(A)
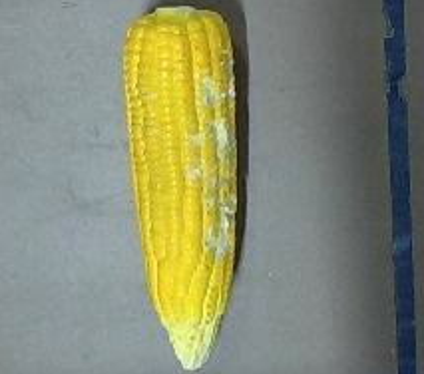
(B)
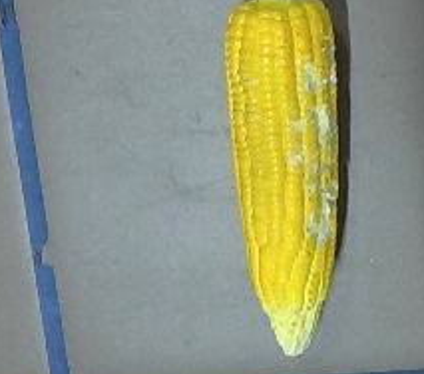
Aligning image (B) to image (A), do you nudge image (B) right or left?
left
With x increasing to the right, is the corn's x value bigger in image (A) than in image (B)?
no
